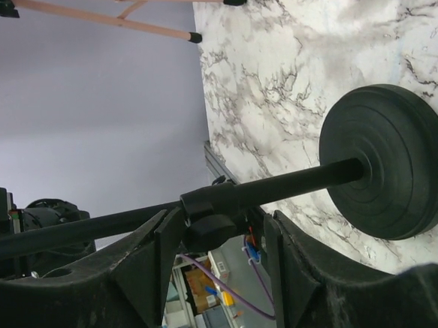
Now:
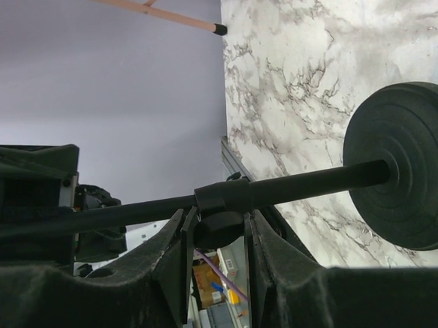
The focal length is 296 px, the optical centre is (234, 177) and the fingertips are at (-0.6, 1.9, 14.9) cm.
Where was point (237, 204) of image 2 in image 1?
[225, 206]
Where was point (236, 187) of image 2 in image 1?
[222, 190]
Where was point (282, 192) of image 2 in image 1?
[267, 193]
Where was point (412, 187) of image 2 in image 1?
[384, 181]
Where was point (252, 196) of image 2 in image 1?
[239, 198]
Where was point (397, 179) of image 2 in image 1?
[370, 175]
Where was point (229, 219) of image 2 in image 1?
[218, 222]
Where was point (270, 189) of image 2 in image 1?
[256, 190]
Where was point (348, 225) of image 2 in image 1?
[330, 219]
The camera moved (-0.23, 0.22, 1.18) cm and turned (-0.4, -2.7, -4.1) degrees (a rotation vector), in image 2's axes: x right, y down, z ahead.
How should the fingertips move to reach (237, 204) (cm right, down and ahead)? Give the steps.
Match in image 1: (225, 206)
Lens distortion: small
With the camera's turn undone = (225, 206) rotated by (0.4, 2.7, 4.1) degrees = (237, 204)
Shift in x = 237 - 237 = 0 px, too small to triangulate
Depth by eye ≈ 15.8 cm
Right of the camera = (x - centre x) · depth / focal length = (237 - 234) · 15.8 / 296 = 0.2 cm
Down from the camera = (y - centre y) · depth / focal length = (204 - 177) · 15.8 / 296 = 1.4 cm
Offset = (right, down, depth) - fingertips = (0.2, 1.4, 15.8) - (-0.6, 1.9, 14.9) = (0.8, -0.5, 0.9) cm
If I closed now, would that point be between the fingertips? maybe
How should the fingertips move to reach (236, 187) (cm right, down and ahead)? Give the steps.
Match in image 1: (222, 190)
Lens distortion: small
With the camera's turn undone = (222, 190) rotated by (0.4, 2.7, 4.1) degrees = (235, 188)
Shift in x = 235 - 236 = -1 px, too small to triangulate
Depth by eye ≈ 16.3 cm
Right of the camera = (x - centre x) · depth / focal length = (236 - 234) · 16.3 / 296 = 0.1 cm
Down from the camera = (y - centre y) · depth / focal length = (187 - 177) · 16.3 / 296 = 0.6 cm
Offset = (right, down, depth) - fingertips = (0.1, 0.6, 16.3) - (-0.6, 1.9, 14.9) = (0.7, -1.3, 1.4) cm
If I closed now, would that point be between the fingertips? no
